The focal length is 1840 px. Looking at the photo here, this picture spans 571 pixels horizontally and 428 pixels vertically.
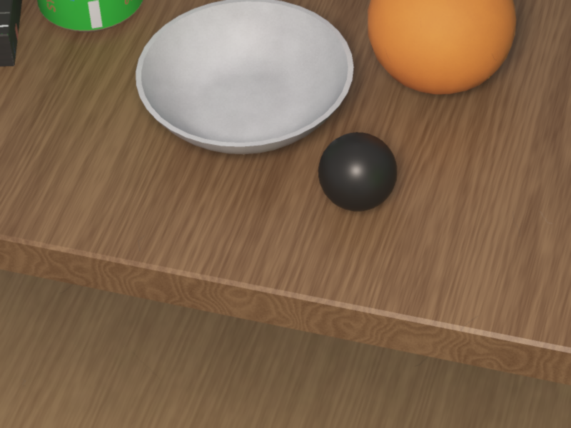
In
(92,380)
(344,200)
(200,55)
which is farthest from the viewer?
(92,380)

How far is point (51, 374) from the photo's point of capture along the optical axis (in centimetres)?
176.6

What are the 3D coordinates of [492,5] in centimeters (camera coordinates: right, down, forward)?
(11.4, -11.5, 101.2)

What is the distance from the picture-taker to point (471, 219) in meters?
0.992

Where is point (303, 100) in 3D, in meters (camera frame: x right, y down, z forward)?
(0.010, -0.065, 1.055)

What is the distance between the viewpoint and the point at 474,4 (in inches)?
39.59

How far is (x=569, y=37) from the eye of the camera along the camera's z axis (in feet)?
3.571

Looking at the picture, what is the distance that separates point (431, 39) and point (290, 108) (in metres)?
0.096

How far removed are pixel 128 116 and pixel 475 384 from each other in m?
0.763

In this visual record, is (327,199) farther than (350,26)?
No

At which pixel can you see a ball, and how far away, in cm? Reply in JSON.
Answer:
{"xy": [357, 171], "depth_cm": 96.9}

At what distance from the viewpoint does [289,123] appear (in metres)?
1.043

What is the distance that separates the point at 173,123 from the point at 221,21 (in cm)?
8.1

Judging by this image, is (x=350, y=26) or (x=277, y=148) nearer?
(x=277, y=148)

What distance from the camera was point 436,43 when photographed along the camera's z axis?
1.006 m

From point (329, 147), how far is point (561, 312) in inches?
5.96

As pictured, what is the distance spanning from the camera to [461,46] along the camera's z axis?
100.7 cm

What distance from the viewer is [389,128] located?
104.2 cm
